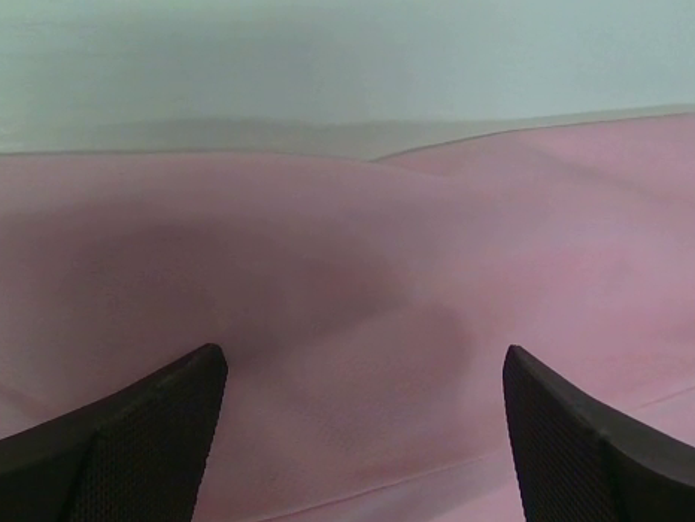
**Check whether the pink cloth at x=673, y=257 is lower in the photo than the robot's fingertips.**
No.

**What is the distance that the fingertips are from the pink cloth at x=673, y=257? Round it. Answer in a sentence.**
It's 6 inches.

